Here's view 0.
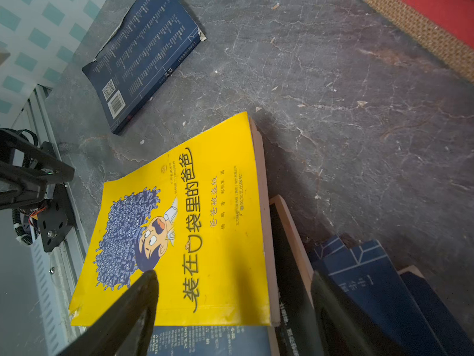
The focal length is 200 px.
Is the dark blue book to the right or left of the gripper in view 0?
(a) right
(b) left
b

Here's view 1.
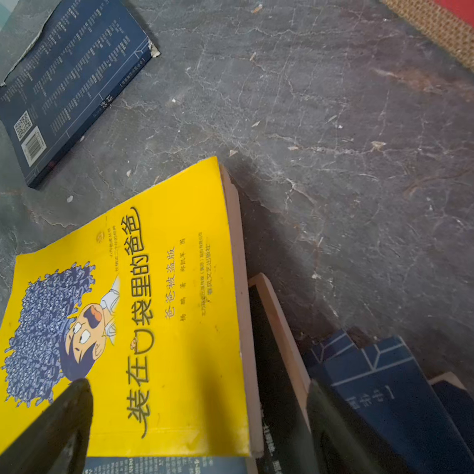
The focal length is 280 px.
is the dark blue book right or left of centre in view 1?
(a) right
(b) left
b

